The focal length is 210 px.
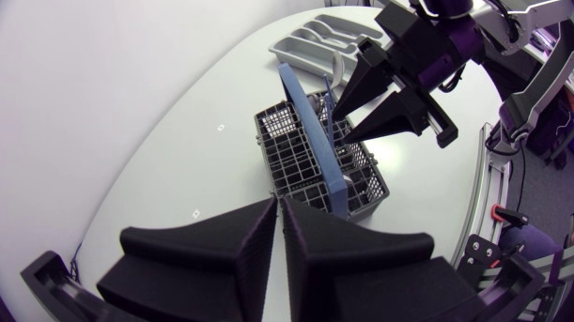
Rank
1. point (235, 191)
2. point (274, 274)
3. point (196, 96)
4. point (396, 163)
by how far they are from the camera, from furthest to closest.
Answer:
point (196, 96)
point (235, 191)
point (396, 163)
point (274, 274)

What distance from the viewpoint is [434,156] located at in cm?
37.6

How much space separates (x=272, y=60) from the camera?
0.634 meters

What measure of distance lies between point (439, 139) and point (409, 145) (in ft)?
0.948

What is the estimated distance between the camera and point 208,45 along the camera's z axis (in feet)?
2.167

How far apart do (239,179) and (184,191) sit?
0.490 feet

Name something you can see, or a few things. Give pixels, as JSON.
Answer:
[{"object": "drawer organizer", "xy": [315, 39]}]

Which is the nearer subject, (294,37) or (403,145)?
(403,145)

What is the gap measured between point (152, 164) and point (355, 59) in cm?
64.5

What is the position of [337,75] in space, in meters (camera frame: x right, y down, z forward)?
(0.066, -0.110, 0.254)

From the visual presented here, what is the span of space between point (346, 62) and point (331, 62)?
56mm

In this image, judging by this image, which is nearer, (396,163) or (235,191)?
(396,163)

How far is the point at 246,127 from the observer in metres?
0.523

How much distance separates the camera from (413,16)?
114 millimetres

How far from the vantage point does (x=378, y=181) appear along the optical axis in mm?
292

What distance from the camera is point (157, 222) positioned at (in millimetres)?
451

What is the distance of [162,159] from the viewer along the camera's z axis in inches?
21.39

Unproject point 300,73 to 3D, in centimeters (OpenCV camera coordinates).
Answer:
(3.8, -24.9, 57.3)
